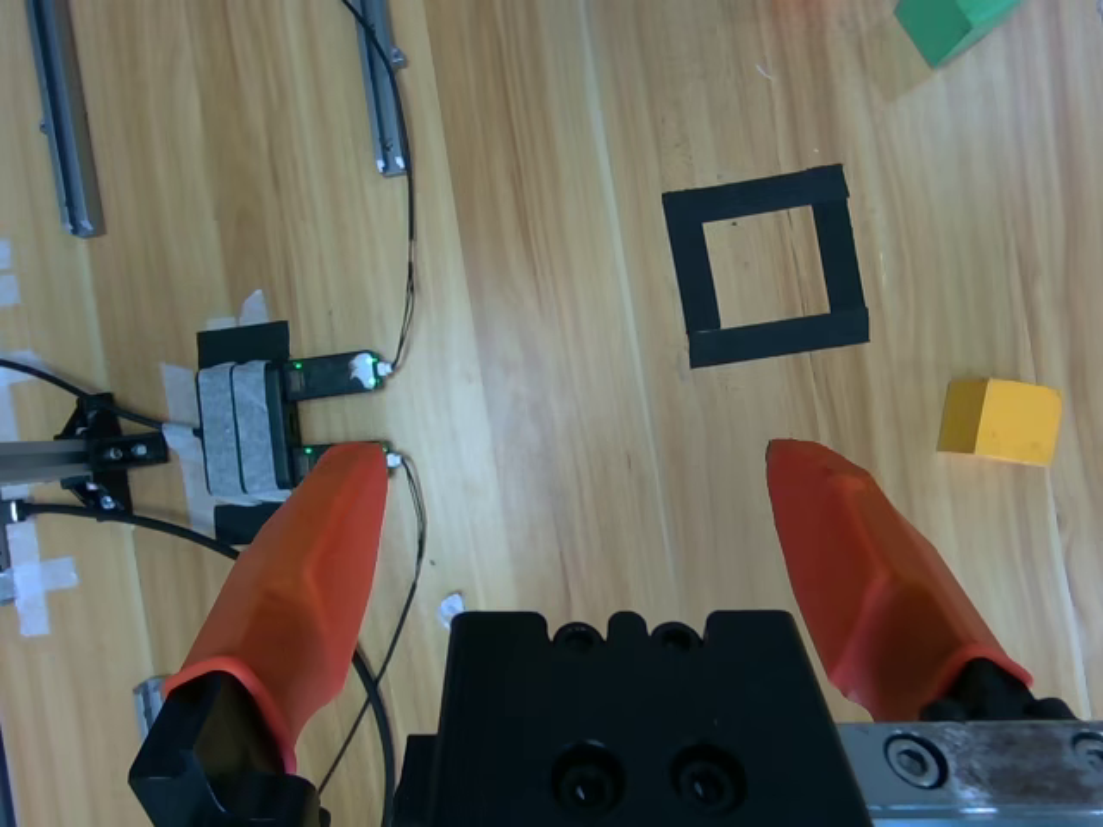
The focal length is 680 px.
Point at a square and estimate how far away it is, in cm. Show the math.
Location: (693, 278)
Endpoints: (752, 179), (782, 356)
Size in the image = sqrt((782 - 752)**2 + (356 - 179)**2) = 180 px
True size ~ 10.2 cm
Distance from the camera = focal length * true size / size in the image = 680 * 10.2 / 180 = 38.5 cm
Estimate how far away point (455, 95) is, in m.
0.391
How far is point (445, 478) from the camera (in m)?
0.394
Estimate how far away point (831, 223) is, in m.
0.382
